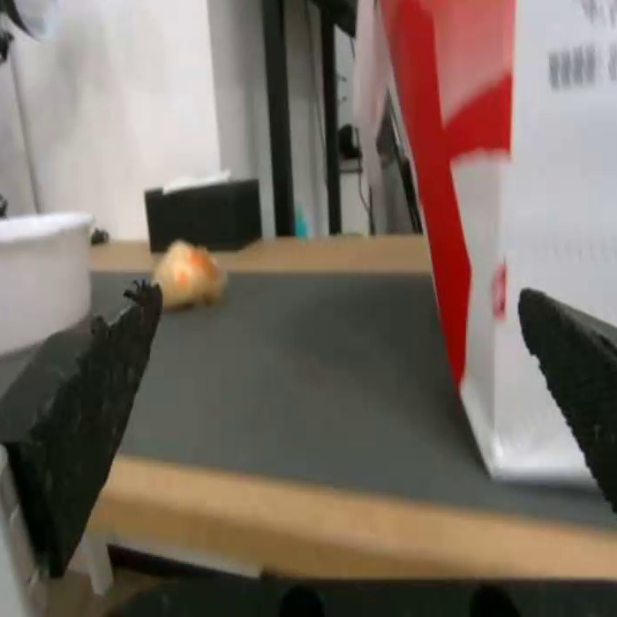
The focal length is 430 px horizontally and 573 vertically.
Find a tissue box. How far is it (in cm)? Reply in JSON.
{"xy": [215, 216], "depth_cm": 82.6}
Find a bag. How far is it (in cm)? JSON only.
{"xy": [562, 103], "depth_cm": 21.4}
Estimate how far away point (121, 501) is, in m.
0.28
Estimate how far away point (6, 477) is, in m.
0.07
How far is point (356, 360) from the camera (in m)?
0.39
